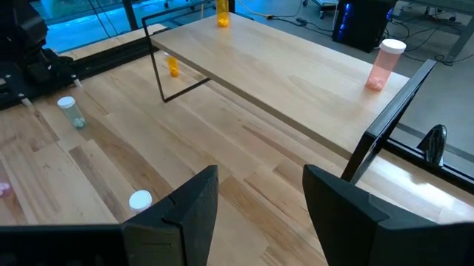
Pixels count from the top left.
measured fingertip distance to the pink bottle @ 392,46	273 millimetres
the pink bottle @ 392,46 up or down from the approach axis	up
